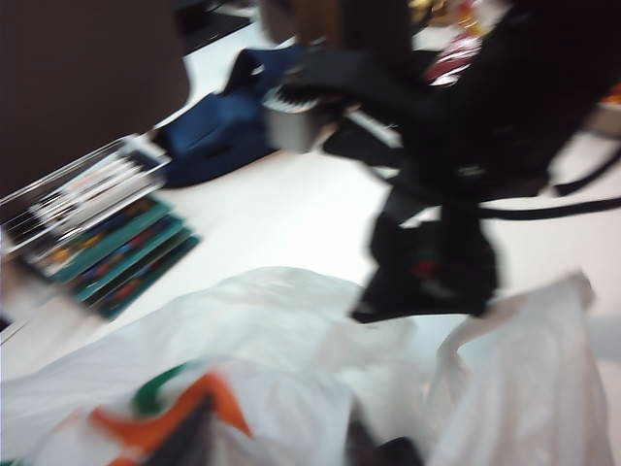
Question: between point x=418, y=177 and the bag @ x=291, y=350 which is further from camera
Answer: The bag @ x=291, y=350

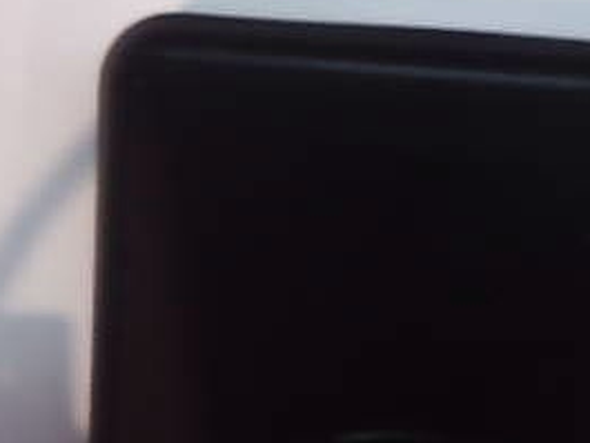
Question: between point x=45, y=234 and point x=270, y=357 which is further from camera
Answer: Point x=45, y=234

